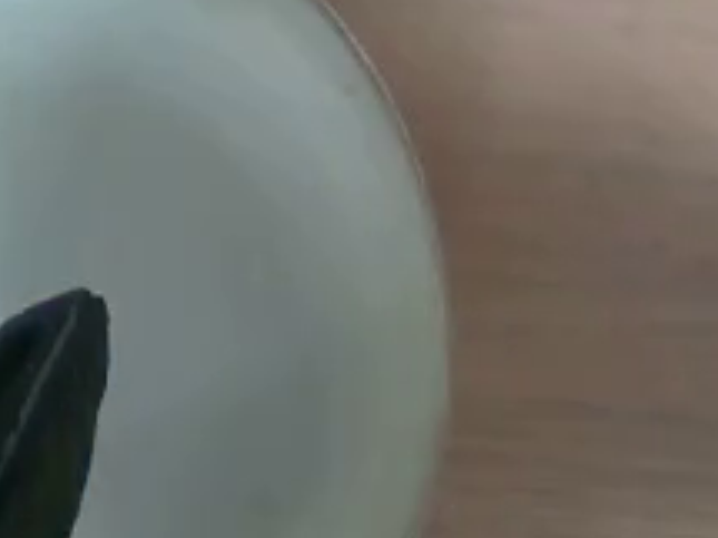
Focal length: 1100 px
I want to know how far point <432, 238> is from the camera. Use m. Looks like 0.157 m.
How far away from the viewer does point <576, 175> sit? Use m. Close to 0.159 m.
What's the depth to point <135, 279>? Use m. 0.169 m.
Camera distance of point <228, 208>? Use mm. Its depth is about 168 mm.
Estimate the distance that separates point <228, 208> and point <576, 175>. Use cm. Estimated: 5.2 cm.
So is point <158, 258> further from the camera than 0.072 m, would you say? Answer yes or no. Yes
